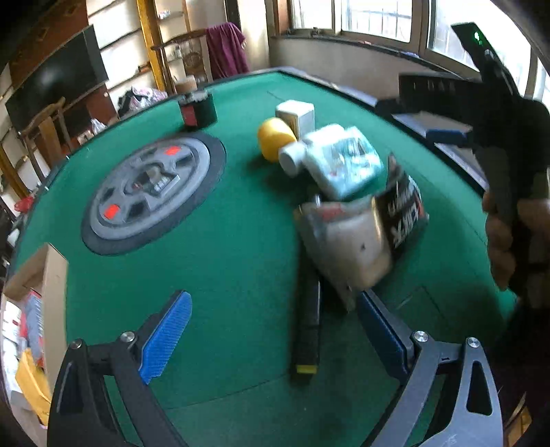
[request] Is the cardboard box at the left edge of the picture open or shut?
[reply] The cardboard box is open, with things visible inside it.
[request] Looking at this photo, is the green desk at (241, 224) farther from the camera than the black snack packet at (404, 213)?
[reply] yes
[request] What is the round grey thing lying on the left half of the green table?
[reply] It looks like a grey wheel cover with red marks on it.
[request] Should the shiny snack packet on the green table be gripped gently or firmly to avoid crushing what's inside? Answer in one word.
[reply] Gently
